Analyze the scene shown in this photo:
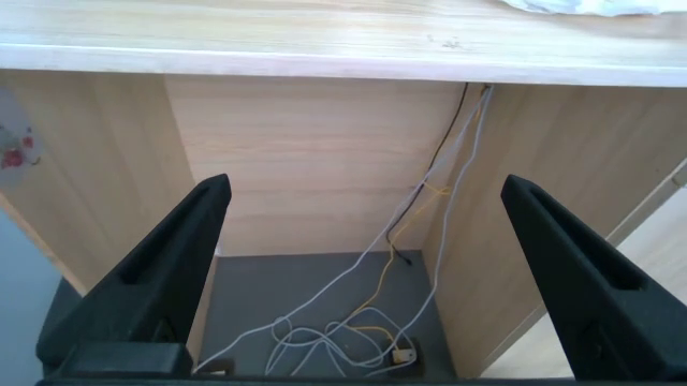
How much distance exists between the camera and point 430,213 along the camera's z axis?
1.146 metres

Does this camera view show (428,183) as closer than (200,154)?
No

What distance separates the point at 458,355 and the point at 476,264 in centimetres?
30.4

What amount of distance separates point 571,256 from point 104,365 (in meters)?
0.110

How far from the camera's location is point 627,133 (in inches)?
19.61

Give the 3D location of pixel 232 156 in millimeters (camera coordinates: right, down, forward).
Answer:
(-277, -129, 911)

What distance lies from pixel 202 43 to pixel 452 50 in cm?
20.9

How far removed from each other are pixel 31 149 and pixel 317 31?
14.19 inches

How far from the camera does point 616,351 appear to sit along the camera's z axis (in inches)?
3.12

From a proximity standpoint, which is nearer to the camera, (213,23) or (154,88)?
(213,23)

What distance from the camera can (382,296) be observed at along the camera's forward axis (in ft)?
3.817

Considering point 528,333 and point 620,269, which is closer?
point 620,269

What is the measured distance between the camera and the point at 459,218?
3.227 feet

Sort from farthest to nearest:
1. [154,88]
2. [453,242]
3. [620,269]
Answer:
1. [453,242]
2. [154,88]
3. [620,269]

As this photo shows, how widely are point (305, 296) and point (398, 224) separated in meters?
0.382

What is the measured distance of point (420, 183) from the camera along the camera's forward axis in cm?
104.4

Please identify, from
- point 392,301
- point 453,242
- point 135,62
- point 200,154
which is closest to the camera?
point 135,62

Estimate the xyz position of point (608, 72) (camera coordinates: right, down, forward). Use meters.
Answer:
(0.244, -0.123, 0.319)

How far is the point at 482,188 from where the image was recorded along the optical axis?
86.7 cm

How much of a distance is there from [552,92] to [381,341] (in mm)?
804

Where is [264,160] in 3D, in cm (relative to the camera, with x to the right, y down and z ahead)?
(-19.9, -12.1, 93.5)

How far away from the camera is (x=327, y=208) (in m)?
1.101

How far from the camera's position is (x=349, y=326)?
1.099 m
